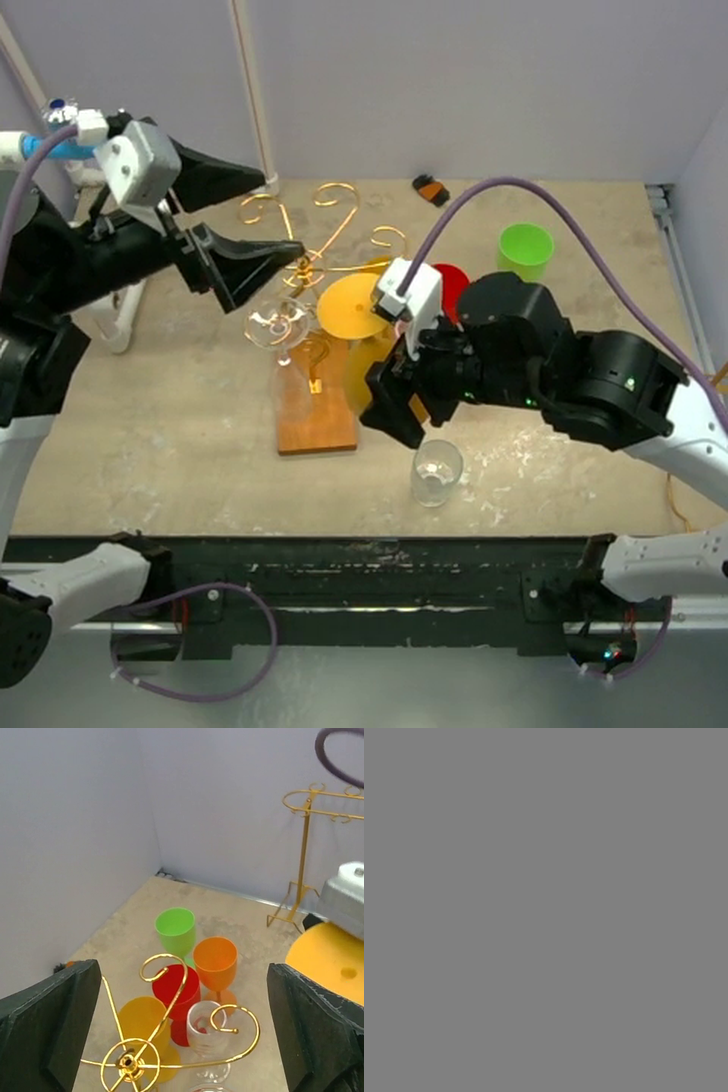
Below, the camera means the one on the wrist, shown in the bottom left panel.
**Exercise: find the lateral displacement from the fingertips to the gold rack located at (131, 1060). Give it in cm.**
left 5.4 cm

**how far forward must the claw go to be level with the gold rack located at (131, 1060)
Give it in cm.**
1.7 cm

